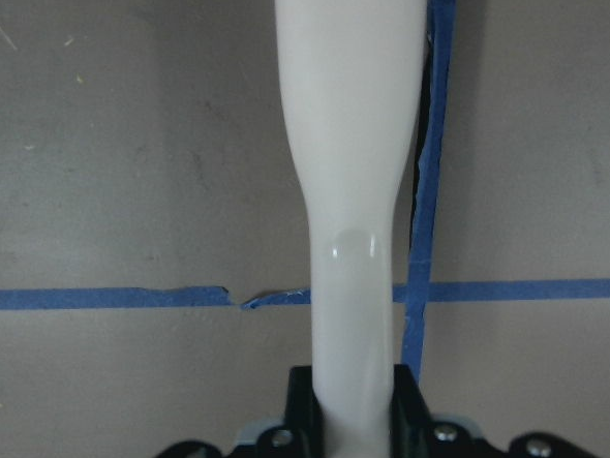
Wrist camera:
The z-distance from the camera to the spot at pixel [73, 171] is 18.9 centimeters.
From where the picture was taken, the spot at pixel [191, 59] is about 17.5 centimeters away.
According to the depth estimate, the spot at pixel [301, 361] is 22.6 centimeters from the camera.
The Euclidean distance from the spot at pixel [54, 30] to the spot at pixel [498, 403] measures 25.3 centimeters.
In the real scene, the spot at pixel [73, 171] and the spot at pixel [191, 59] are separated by 6.5 centimeters, point to point.
